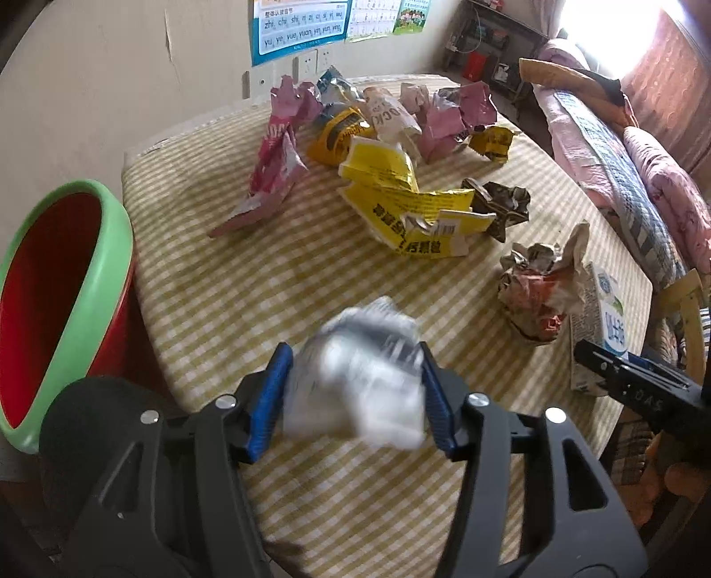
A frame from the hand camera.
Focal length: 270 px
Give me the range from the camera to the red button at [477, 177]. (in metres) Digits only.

not visible

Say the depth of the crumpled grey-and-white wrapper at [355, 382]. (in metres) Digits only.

0.083

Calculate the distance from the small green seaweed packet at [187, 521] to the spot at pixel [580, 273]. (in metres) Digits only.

no small green seaweed packet in view

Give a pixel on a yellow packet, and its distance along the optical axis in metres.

[400, 208], 0.163m

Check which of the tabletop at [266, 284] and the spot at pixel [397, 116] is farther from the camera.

spot at pixel [397, 116]

